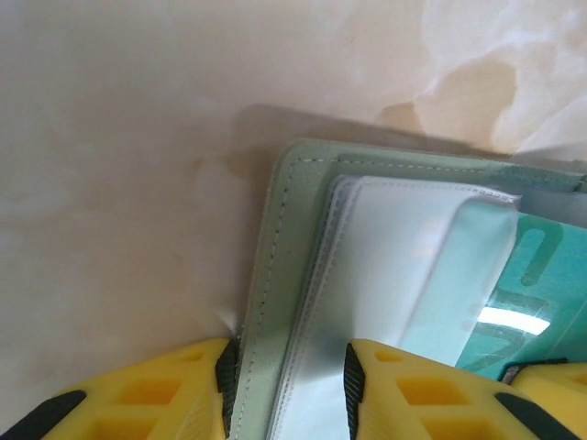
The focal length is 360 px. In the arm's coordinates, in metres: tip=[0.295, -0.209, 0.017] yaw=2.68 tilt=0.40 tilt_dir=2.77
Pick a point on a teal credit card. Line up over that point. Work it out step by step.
Teal credit card: pixel (533, 318)
Going straight down, the gripper lands at: (290, 354)
Offset right in the picture ≈ 0.068 m
Offset up in the picture ≈ 0.003 m
Picture right, in the arm's axes = (cos(yaw), sin(yaw)) = (cos(2.68), sin(2.68)) = (-0.895, 0.445)
Picture up, in the arm's axes = (-sin(yaw), cos(yaw)) = (-0.445, -0.895)
Move = offset right × picture right + offset up × picture up = 0.068 × (-0.895, 0.445) + 0.003 × (-0.445, -0.895) = (-0.062, 0.028) m
New position = tip + move = (0.295, -0.209) + (-0.062, 0.028) = (0.233, -0.181) m
Distance to move = √((-0.062)² + 0.028²) = 0.068 m
Lined up before the move (within 0.02 m)? 0.068 ≥ 0.02, so no
